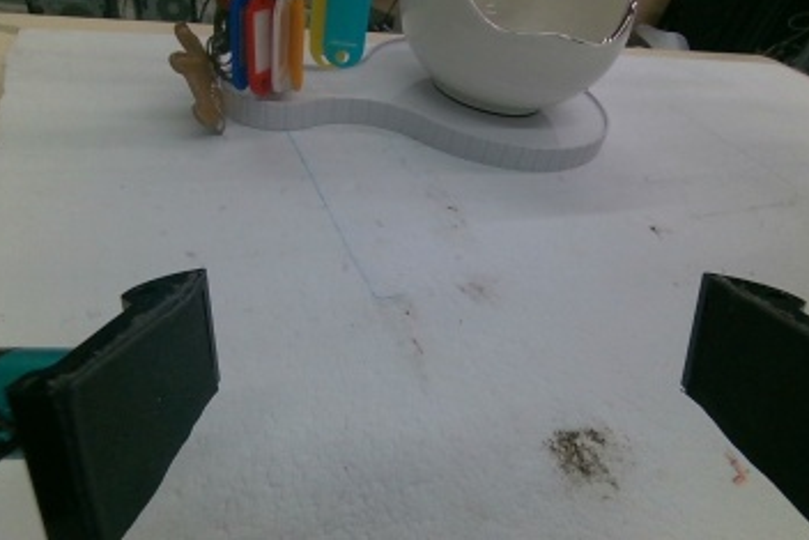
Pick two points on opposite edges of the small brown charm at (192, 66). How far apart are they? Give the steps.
True span ≈ 5.8 cm
Opposite edges: (174, 28), (223, 129)
Span in pixels = √((223 - 174)² + (129 - 28)²) = 112 px
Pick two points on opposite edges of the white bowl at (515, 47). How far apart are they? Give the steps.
True span ≈ 11.3 cm
Opposite edges: (414, 51), (619, 51)
Span in pixels = 619 - 414 = 205 px
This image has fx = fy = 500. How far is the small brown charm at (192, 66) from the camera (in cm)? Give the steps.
Distance from the camera = focal length · true span / span in pixels = 500 · 5.8 / 112 = 25.9 cm
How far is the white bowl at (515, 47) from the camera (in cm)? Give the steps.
Distance from the camera = focal length · true span / span in pixels = 500 · 11.3 / 205 = 27.6 cm
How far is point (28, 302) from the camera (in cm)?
16.2
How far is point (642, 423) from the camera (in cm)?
17.4
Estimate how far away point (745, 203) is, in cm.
32.0
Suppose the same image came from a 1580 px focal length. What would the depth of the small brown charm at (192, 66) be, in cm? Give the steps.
Distance from the camera = focal length · true span / span in pixels = 1580 · 5.8 / 112 = 81.8 cm
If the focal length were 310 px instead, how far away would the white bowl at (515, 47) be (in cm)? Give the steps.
Distance from the camera = focal length · true span / span in pixels = 310 · 11.3 / 205 = 17.1 cm
